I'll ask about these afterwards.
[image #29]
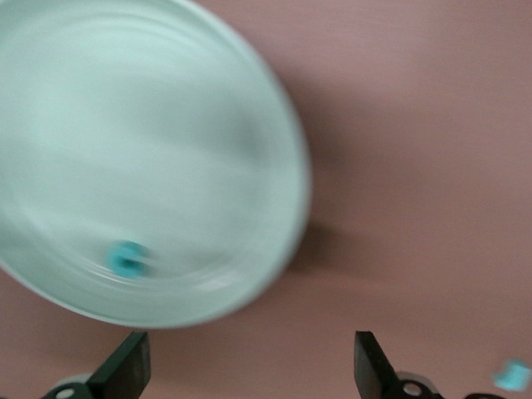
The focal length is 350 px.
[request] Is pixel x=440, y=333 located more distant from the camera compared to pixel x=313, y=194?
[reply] yes
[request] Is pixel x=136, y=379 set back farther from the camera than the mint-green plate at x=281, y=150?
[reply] no
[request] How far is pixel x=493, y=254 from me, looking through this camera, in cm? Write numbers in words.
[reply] twenty-three centimetres
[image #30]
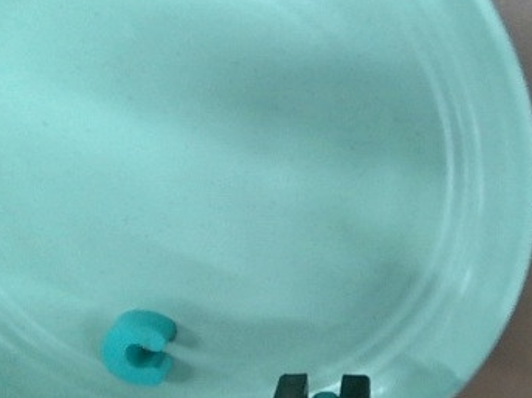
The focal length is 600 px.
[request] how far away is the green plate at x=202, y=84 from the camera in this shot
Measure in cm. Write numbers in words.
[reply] eighteen centimetres
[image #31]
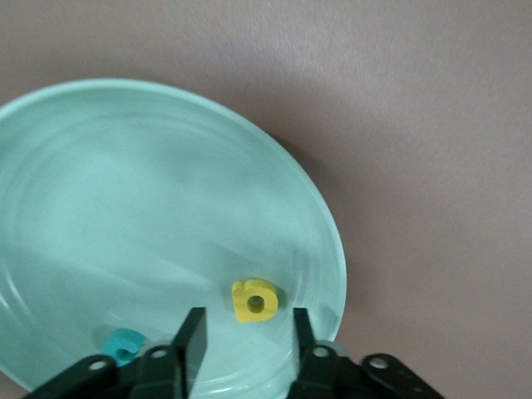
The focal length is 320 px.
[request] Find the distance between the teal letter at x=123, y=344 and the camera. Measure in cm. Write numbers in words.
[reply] nineteen centimetres
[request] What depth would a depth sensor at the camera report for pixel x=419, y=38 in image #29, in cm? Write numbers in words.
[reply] eighteen centimetres
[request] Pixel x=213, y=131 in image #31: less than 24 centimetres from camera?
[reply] yes
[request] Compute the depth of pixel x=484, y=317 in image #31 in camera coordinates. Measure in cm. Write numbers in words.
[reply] twenty centimetres
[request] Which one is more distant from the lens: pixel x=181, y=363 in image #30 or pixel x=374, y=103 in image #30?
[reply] pixel x=181, y=363 in image #30
